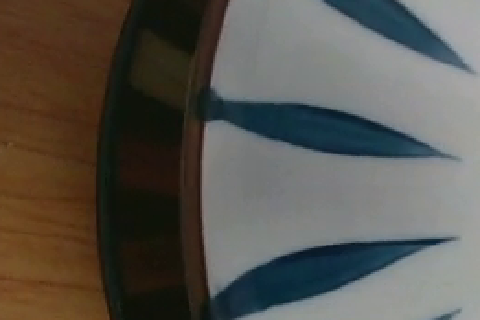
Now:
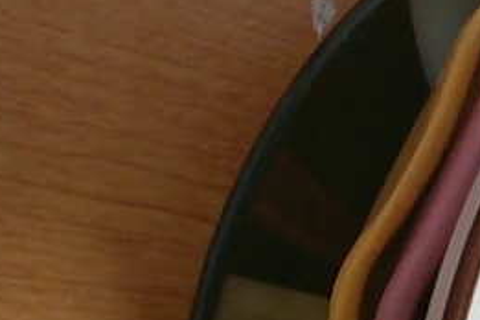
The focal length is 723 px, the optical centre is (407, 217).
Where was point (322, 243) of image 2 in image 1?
hidden
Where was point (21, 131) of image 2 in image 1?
out of view
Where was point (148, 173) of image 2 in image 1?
out of view
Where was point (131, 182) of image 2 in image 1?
out of view
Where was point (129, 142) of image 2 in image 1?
out of view
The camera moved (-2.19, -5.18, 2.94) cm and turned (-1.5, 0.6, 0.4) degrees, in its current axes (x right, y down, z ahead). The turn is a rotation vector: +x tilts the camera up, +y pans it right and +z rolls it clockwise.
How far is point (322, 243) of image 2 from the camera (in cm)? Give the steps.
Match in image 1: hidden, so can't triangulate
Estimated depth ≈ 12.5 cm
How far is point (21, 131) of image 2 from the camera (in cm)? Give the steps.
Match in image 1: out of view, so can't triangulate
Estimated depth ≈ 11.9 cm
